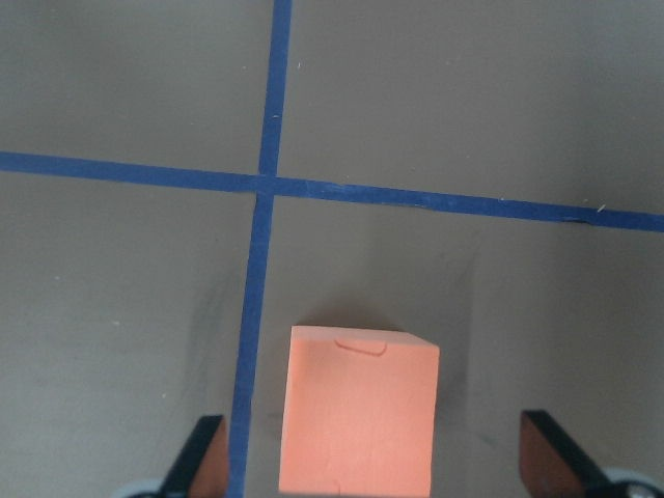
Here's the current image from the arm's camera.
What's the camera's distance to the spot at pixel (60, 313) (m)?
roughly 0.243 meters
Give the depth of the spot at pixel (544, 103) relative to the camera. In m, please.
roughly 0.265 meters
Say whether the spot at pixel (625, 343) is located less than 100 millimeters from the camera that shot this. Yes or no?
no
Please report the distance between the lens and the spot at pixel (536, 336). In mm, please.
roughly 259 millimeters
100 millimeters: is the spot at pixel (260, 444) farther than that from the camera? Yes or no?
yes
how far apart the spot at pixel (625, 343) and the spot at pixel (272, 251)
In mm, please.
roughly 198 millimeters
